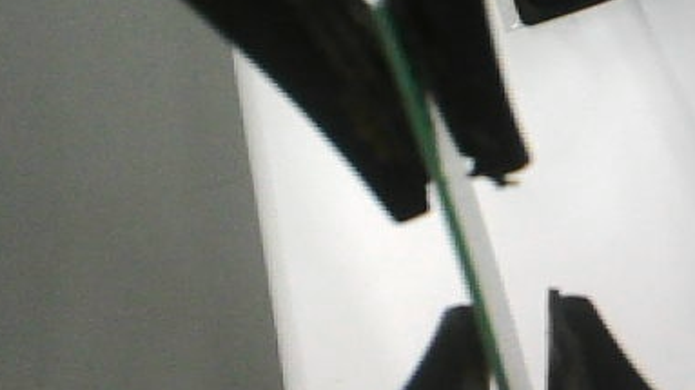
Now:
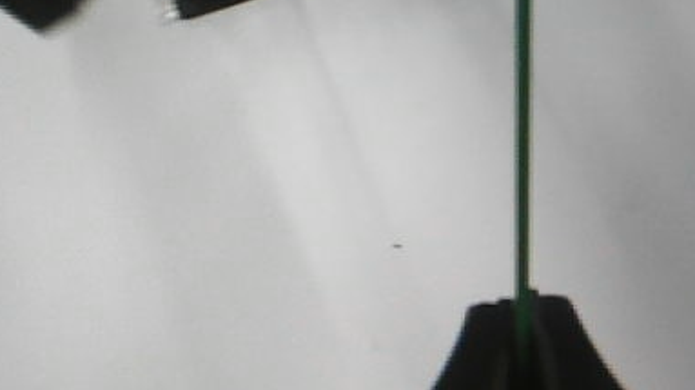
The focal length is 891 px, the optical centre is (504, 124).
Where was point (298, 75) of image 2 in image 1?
[644, 86]
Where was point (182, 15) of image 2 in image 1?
[524, 22]
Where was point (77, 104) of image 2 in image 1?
hidden
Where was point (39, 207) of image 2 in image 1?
hidden
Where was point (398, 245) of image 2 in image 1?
out of view
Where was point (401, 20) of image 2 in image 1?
out of view
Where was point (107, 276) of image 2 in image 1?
hidden
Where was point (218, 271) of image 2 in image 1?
[581, 288]
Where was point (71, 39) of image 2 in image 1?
hidden
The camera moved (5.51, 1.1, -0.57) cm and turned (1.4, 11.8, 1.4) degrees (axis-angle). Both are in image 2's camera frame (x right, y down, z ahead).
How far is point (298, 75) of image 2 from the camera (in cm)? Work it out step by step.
In image 1: (644, 86)
Lens distortion: small
With the camera's turn undone = (644, 86) rotated by (-1.4, -11.8, -1.4) degrees = (459, 107)
Parallax in x = 459 − 298 = 161 px
Pixels from centre = 459 − 504 = -45 px
Depth = (focal length × move right − pixels from centre × move ahead) ÷ parallax = (891 × 5.51 − (-45) × (-0.57)) ÷ 161 = (4909.41 − 25.65) ÷ 161 = 4883.76 ÷ 161 = 30.3 cm
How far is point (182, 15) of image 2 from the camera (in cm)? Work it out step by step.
In image 1: (524, 22)
Lens distortion: small
With the camera's turn undone = (524, 22) rotated by (-1.4, -11.8, -1.4) degrees = (337, 44)
Parallax in x = 337 − 182 = 155 px
Pixels from centre = 337 − 504 = -167 px
Depth = (focal length × move right − pixels from centre × move ahead) ÷ parallax = (891 × 5.51 − (-167) × (-0.57)) ÷ 155 = (4909.41 − 95.19) ÷ 155 = 4814.22 ÷ 155 = 31.1 cm
